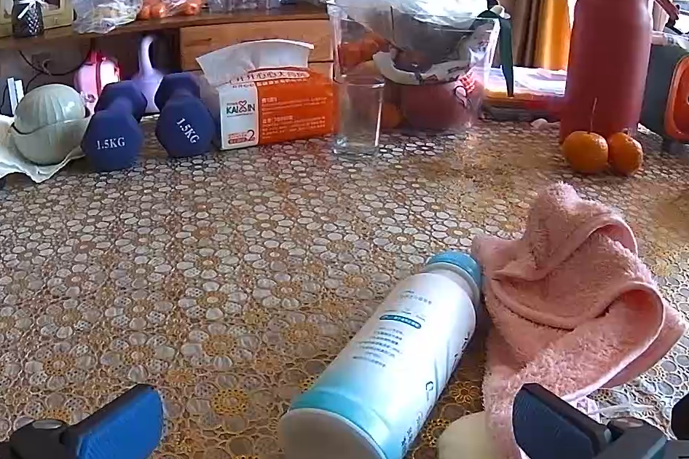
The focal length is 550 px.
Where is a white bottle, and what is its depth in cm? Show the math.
Position in the image: (387, 366)
Endpoints: (348, 342), (436, 401)
Span in pixels = √((436 − 348)² + (401 − 342)²) = 106 px
Real span ≈ 4.7 cm
Distance = focal length × real span / span in pixels = 550 × 4.7 / 106 = 24.4 cm
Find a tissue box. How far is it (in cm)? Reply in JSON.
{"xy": [272, 100], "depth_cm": 55.3}
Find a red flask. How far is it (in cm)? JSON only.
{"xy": [609, 43], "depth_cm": 52.9}
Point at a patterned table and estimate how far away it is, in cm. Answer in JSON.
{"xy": [127, 296], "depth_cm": 34.2}
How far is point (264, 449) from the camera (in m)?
0.245
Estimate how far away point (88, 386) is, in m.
0.272
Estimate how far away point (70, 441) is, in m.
0.090
